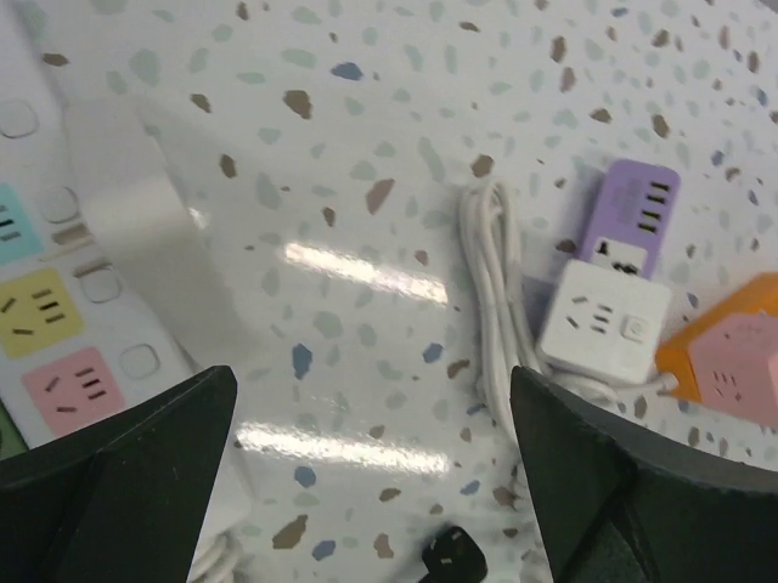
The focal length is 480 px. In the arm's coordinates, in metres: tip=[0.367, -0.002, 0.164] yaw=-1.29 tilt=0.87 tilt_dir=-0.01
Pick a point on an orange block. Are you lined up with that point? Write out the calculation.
Orange block: at (757, 296)
Going straight down, the gripper lands at: (301, 331)
Gap right in the picture ≈ 0.381 m
Gap up in the picture ≈ 0.019 m
Picture right, in the arm's axes = (cos(yaw), sin(yaw)) = (cos(-1.29), sin(-1.29)) = (0.277, -0.961)
Picture up, in the arm's axes = (-sin(yaw), cos(yaw)) = (0.961, 0.277)
Move = gap right * picture right + gap up * picture up = 0.381 * (0.277, -0.961) + 0.019 * (0.961, 0.277) = (0.124, -0.361) m
Goal = tip + move = (0.367, -0.002) + (0.124, -0.361) = (0.491, -0.363) m
Distance to move = sqrt(0.124^2 + (-0.361)^2) = 0.382 m
Lined up (within 0.02 m)? 0.382 >= 0.02, so no
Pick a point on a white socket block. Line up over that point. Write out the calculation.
White socket block: at (605, 315)
Going straight down, the gripper lands at: (301, 331)
Gap right in the picture ≈ 0.159 m
Gap up in the picture ≈ 0.011 m
Picture right, in the arm's axes = (cos(yaw), sin(yaw)) = (cos(-1.29), sin(-1.29)) = (0.277, -0.961)
Picture up, in the arm's axes = (-sin(yaw), cos(yaw)) = (0.961, 0.277)
Move = gap right * picture right + gap up * picture up = 0.159 * (0.277, -0.961) + 0.011 * (0.961, 0.277) = (0.055, -0.150) m
Goal = tip + move = (0.367, -0.002) + (0.055, -0.150) = (0.422, -0.152) m
Distance to move = sqrt(0.055^2 + (-0.150)^2) = 0.160 m
Lined up to begin with (within 0.02 m)? 0.160 >= 0.02, so no
